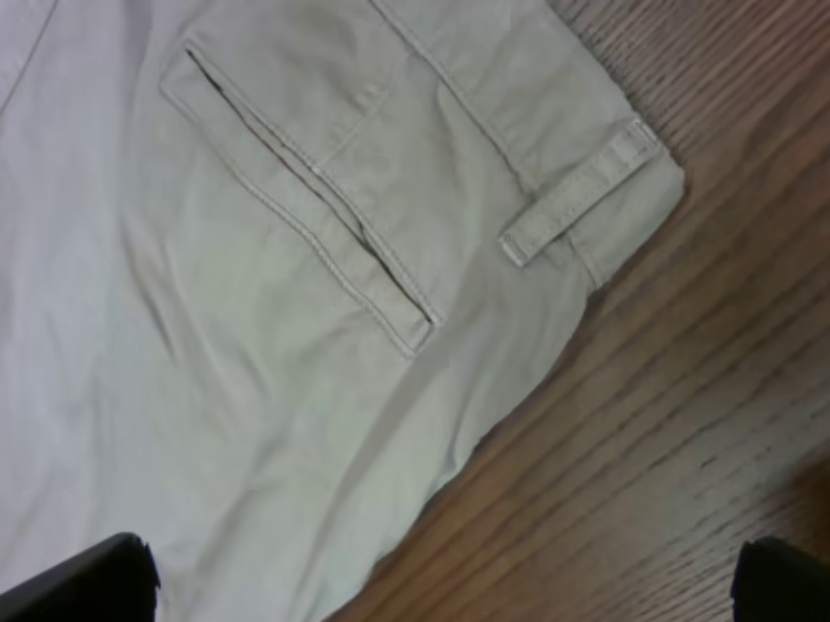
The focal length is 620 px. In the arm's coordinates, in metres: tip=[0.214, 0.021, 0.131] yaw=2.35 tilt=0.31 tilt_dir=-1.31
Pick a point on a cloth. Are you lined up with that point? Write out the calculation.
Cloth: at (240, 228)
Where the gripper would land: (551, 337)
Gap right in the image ≈ -0.127 m
Gap up in the image ≈ 0.035 m
Image right, in the arm's axes = (cos(yaw), sin(yaw)) = (cos(2.35), sin(2.35)) = (-0.703, 0.711)
Image up, in the arm's axes = (-sin(yaw), cos(yaw)) = (-0.711, -0.703)
Move = gap right × image right + gap up × image up = -0.127 × (-0.703, 0.711) + 0.035 × (-0.711, -0.703) = (0.064, -0.115) m
Goal = tip + move = (0.214, 0.021) + (0.064, -0.115) = (0.278, -0.094) m
Distance to move = √(0.064² + (-0.115)²) = 0.132 m
Lined up (within 0.02 m)? 0.132 ≥ 0.02, so no
